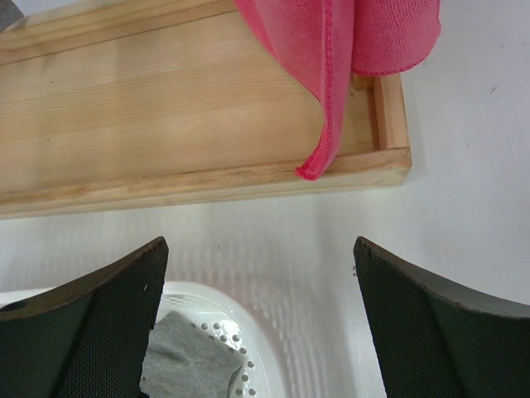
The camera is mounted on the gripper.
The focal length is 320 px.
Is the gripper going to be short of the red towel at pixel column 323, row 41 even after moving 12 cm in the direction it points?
Nope.

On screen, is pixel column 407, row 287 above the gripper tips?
Nope.

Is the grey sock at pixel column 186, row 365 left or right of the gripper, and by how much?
Left by 6.4 cm.

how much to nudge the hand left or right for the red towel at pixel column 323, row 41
Right by 2.6 cm.

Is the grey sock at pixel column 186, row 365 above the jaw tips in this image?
Nope.

